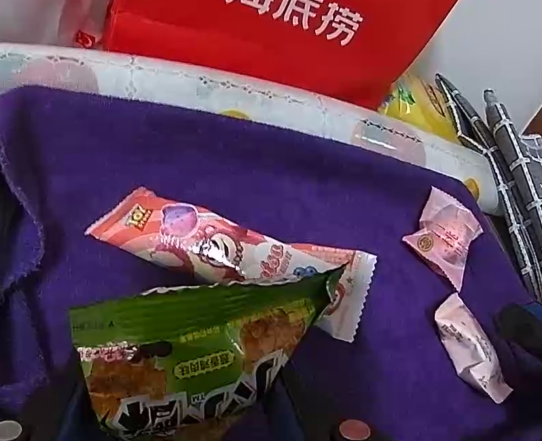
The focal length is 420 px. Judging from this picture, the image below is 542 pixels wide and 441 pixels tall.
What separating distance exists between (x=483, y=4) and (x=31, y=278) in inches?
21.57

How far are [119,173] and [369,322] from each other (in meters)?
0.150

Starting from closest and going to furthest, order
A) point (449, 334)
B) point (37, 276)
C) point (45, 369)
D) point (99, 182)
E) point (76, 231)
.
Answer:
point (45, 369), point (37, 276), point (76, 231), point (99, 182), point (449, 334)

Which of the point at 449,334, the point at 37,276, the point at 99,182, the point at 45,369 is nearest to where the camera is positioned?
the point at 45,369

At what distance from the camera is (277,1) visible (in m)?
0.247

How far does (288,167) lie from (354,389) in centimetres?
12.9

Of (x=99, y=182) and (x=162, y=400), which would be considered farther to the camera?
(x=99, y=182)

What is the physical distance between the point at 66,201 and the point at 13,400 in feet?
0.332

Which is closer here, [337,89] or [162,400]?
[162,400]

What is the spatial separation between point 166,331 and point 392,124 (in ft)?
0.894

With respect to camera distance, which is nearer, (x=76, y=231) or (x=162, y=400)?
(x=162, y=400)

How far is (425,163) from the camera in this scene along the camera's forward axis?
311 millimetres

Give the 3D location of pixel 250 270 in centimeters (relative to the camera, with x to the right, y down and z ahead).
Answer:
(-0.8, 2.0, 16.8)

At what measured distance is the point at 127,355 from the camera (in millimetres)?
75

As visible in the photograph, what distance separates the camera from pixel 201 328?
3.22 inches

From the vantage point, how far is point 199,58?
265 mm

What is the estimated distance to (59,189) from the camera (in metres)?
0.174

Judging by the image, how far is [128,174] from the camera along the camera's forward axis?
0.196 meters

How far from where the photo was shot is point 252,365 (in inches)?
3.46

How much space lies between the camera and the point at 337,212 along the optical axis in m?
0.260

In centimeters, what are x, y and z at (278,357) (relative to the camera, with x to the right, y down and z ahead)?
(0.2, 3.1, 9.2)

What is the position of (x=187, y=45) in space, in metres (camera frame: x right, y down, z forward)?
(-0.051, -0.117, 0.256)
